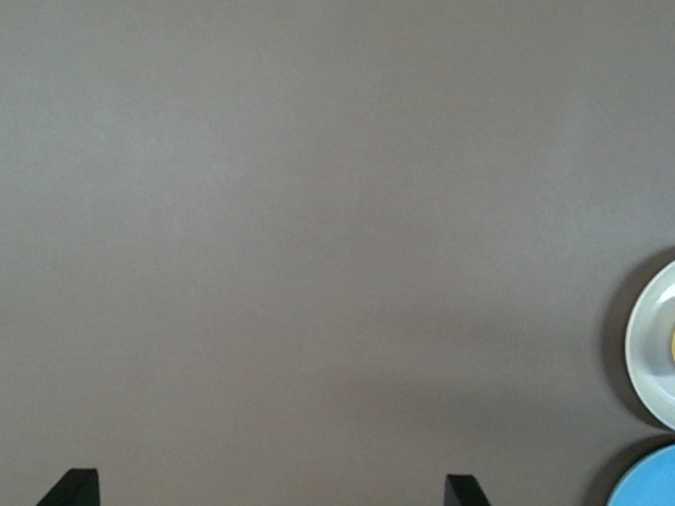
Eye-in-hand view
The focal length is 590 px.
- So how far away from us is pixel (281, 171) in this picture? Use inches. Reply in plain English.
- Somewhere near 23.0 inches.
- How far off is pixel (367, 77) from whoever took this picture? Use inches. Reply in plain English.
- It's 23.0 inches away.
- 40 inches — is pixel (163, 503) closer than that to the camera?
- Yep.
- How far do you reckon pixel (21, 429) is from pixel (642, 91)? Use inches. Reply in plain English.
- I get 28.2 inches.
